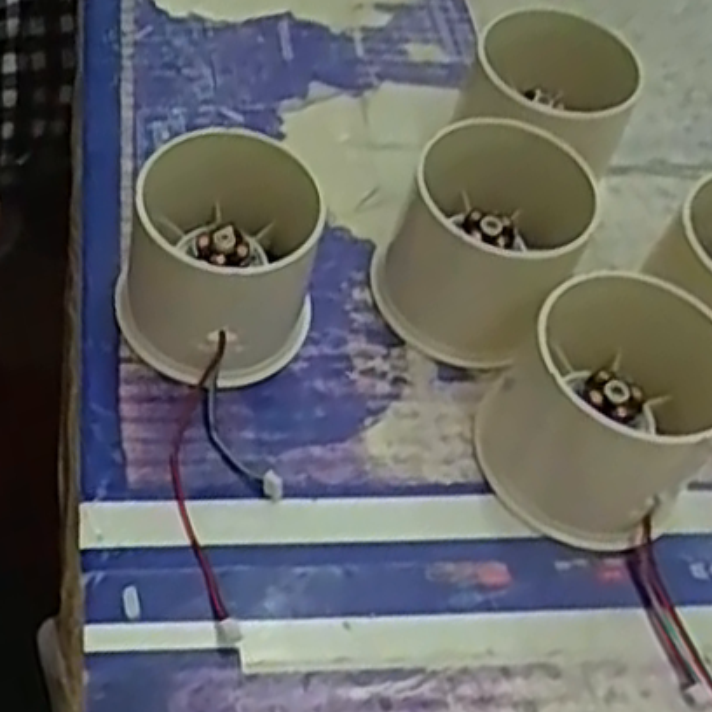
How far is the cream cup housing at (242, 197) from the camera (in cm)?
32.0
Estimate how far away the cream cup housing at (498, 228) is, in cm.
33.6
